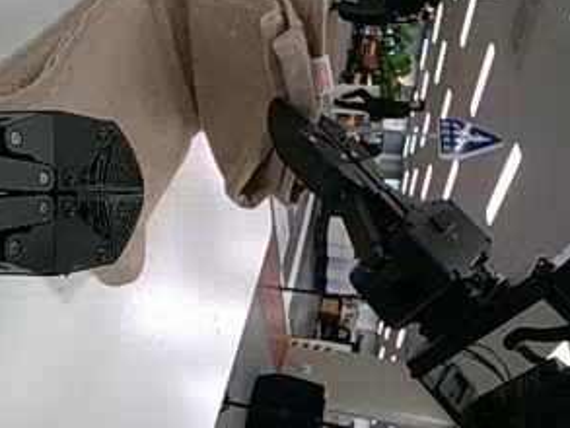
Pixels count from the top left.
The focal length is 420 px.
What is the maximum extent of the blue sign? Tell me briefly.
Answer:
around 0.48m
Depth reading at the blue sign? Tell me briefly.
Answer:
Approximately 3.25m.
